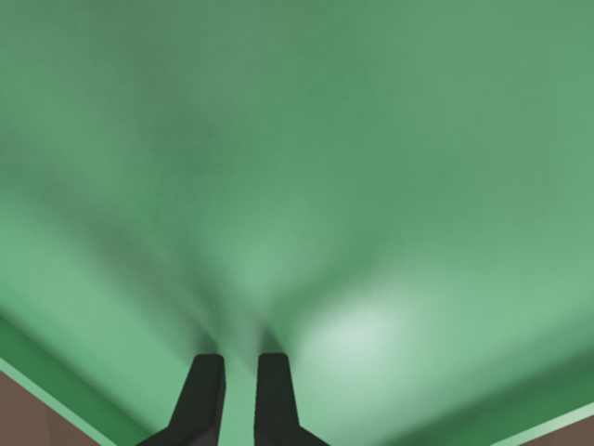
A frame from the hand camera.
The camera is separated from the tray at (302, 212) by 9 cm.
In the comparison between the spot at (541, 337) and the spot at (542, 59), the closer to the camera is the spot at (542, 59).
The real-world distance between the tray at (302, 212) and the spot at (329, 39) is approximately 3 cm.
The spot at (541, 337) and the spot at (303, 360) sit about 5 cm from each other.
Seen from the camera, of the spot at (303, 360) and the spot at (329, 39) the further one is the spot at (303, 360).
